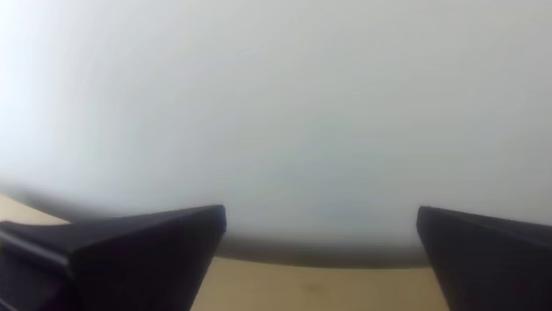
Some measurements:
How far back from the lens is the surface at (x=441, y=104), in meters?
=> Around 0.413 m.
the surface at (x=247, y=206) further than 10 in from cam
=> Yes.
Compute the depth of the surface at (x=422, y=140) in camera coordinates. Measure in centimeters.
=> Around 44.9 cm.
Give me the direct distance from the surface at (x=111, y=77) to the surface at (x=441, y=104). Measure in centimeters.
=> Around 54.1 cm.
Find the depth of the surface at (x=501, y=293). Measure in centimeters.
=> Around 5.3 cm.
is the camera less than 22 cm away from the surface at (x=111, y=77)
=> No.
